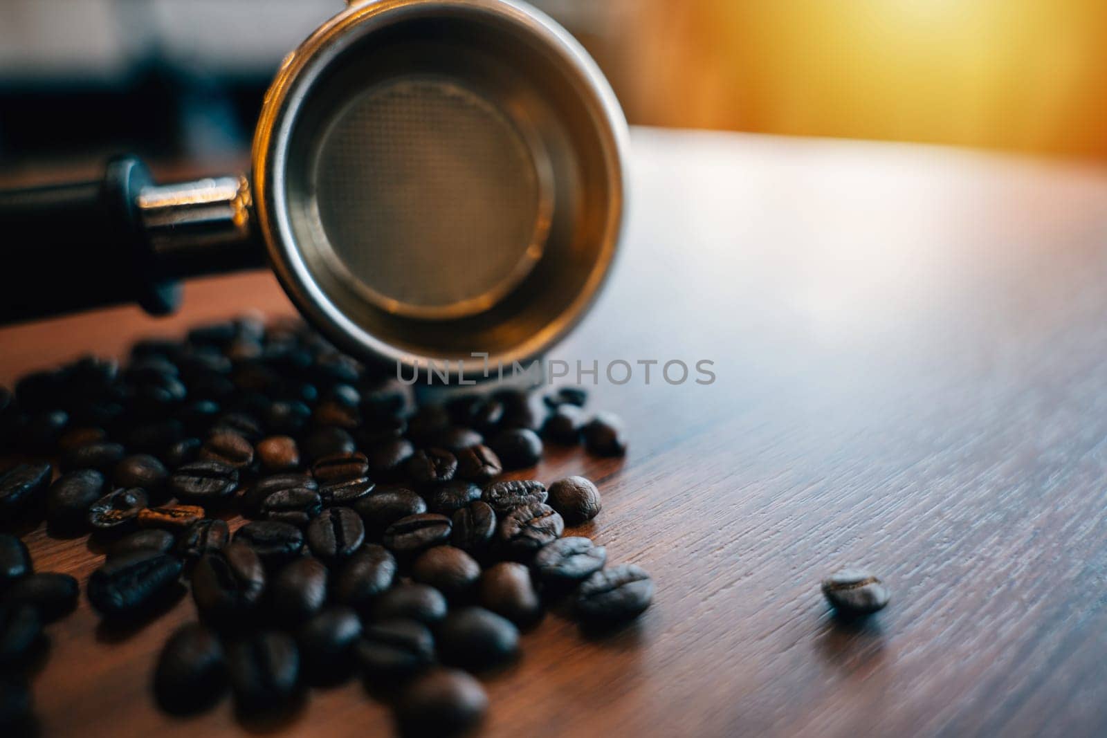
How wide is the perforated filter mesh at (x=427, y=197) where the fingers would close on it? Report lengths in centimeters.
4.1

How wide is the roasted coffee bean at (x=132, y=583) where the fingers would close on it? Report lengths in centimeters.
0.7

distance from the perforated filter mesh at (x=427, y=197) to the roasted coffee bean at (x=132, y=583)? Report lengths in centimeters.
7.7

